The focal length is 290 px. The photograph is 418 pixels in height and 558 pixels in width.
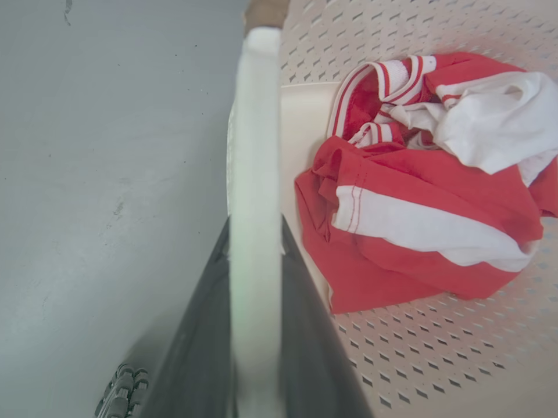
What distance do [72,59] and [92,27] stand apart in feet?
0.172

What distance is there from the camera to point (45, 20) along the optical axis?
0.348 m

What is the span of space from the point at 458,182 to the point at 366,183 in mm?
66

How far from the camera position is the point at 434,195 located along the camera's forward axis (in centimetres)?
19.7

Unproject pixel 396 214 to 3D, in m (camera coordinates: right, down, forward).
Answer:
(0.078, 0.004, 0.195)

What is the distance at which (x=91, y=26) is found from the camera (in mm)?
365

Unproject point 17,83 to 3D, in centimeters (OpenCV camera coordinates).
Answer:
(-35.3, -17.0, 34.8)

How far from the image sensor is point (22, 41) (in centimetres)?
34.4

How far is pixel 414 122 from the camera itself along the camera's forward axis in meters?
0.223

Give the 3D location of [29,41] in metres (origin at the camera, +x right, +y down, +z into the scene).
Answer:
(-0.337, -0.228, 0.347)

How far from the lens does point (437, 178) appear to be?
8.00 inches

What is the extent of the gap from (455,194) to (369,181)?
63 mm

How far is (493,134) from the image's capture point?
190 mm

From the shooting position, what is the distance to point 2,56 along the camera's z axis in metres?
0.339

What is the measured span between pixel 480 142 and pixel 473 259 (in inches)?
3.31

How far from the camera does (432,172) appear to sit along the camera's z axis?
0.667ft

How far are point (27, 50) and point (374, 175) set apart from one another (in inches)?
18.63
